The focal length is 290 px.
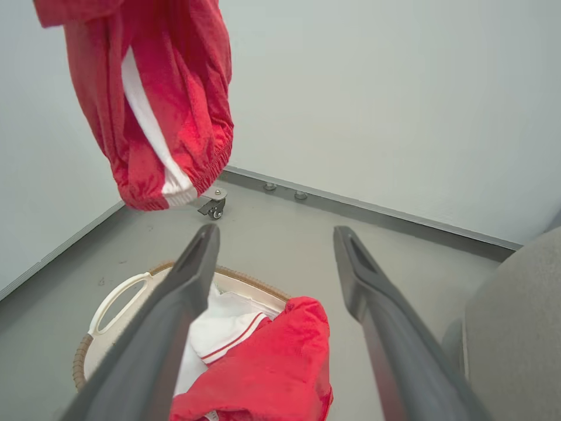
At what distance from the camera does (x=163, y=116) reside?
17.9 centimetres

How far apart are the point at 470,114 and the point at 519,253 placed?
269 mm

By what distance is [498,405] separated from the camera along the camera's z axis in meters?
0.308

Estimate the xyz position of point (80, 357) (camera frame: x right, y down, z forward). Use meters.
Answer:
(-0.258, 0.190, 0.350)

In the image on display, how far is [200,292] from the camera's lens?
0.280 ft

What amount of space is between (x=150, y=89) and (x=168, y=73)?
0.016 m

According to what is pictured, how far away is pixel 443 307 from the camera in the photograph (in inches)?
23.55

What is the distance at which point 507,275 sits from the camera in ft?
1.268

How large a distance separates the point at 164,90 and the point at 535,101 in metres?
0.594

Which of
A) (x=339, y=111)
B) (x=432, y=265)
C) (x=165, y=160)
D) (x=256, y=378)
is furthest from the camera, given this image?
(x=432, y=265)

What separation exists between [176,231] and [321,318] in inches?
18.67

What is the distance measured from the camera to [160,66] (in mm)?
171

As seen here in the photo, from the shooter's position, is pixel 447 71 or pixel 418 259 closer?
pixel 447 71

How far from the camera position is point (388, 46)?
0.515 m

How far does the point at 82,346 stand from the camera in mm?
358

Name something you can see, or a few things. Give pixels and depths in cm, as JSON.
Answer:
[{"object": "basket", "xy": [79, 358], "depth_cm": 34.9}]

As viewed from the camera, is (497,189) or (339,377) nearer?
(339,377)

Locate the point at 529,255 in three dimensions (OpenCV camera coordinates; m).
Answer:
(0.310, 0.056, 0.366)
